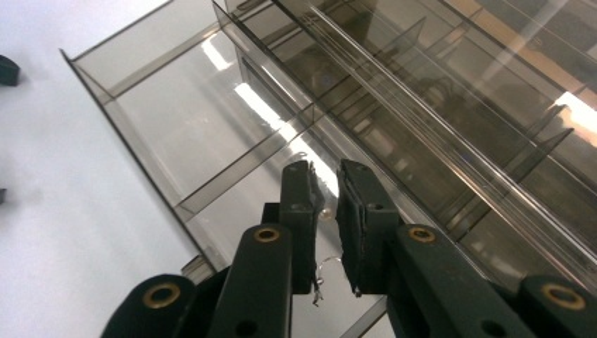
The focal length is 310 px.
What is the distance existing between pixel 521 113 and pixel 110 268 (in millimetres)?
301

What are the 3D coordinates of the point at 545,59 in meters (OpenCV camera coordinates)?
(0.198, -0.087, 0.243)

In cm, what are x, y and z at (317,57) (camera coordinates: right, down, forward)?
(1.5, -8.7, 23.7)

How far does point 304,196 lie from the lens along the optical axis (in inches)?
3.24

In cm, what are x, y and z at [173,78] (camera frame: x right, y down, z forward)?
(-9.4, -6.9, 23.1)

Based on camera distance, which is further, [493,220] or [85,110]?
[85,110]

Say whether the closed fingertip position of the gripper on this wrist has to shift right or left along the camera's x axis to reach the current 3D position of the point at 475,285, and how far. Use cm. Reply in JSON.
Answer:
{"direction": "right", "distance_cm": 2.2}

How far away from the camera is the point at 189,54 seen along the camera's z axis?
0.239 meters

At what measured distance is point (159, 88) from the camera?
0.229 metres

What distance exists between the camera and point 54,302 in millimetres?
177

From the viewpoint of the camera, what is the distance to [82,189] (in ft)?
0.661

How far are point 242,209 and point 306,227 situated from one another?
0.128m

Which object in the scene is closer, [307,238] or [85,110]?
[307,238]

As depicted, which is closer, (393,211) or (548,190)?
(393,211)

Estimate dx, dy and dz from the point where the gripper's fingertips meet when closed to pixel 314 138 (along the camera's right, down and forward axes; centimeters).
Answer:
(0.3, -2.7, 10.2)

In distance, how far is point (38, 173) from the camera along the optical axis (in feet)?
0.673

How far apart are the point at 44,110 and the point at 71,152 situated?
4.4 centimetres

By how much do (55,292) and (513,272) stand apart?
0.276m

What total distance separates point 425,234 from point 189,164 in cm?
17.3

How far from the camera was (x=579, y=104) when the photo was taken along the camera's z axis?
229mm

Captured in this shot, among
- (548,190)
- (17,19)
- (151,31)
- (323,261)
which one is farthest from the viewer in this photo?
(17,19)

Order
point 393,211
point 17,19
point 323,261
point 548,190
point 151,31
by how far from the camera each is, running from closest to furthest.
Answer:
1. point 393,211
2. point 151,31
3. point 323,261
4. point 548,190
5. point 17,19

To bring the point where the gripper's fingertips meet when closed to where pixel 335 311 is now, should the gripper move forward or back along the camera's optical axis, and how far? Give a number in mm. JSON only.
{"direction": "forward", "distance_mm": 65}

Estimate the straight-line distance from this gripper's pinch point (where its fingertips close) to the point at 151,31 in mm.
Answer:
102

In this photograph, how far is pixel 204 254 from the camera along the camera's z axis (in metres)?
0.093

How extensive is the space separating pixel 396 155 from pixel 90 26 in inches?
10.44

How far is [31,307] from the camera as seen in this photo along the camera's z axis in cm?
17.6
